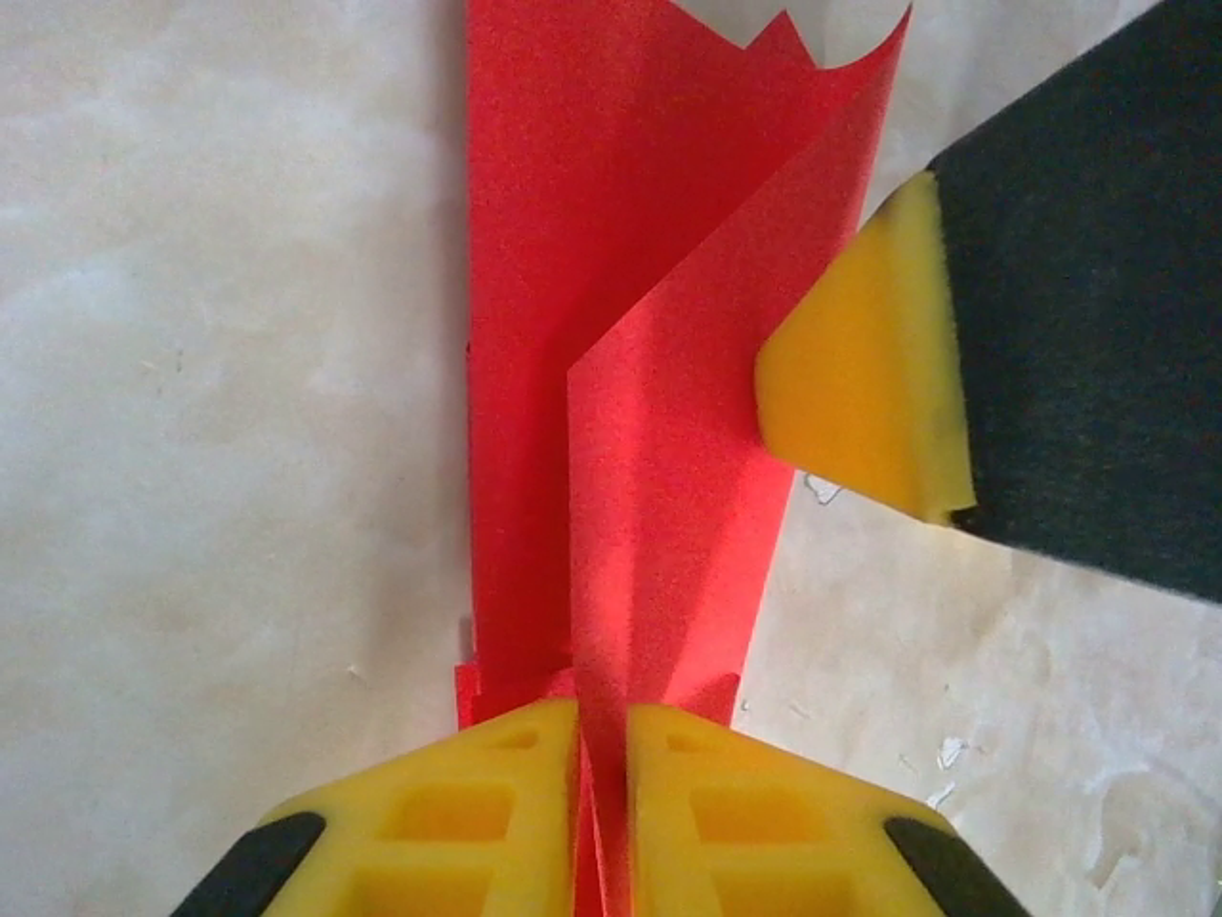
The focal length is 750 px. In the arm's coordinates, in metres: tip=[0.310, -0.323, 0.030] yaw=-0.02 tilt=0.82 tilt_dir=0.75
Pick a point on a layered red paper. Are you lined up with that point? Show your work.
Layered red paper: at (669, 176)
Where the gripper would land if it went straight down: (604, 739)
Offset right in the image ≈ 0.015 m
Offset up in the image ≈ 0.078 m
Image right, in the arm's axes = (cos(yaw), sin(yaw)) = (cos(-0.02), sin(-0.02)) = (1.000, -0.020)
Image up, in the arm's axes = (-sin(yaw), cos(yaw)) = (0.020, 1.000)
Move = offset right × image right + offset up × image up = 0.015 × (1.000, -0.020) + 0.078 × (0.020, 1.000) = (0.017, 0.078) m
New position = tip + move = (0.310, -0.323) + (0.017, 0.078) = (0.327, -0.245) m
Distance to move = √(0.017² + 0.078²) = 0.080 m
Lined up (within 0.02 m)? 0.080 ≥ 0.02, so no
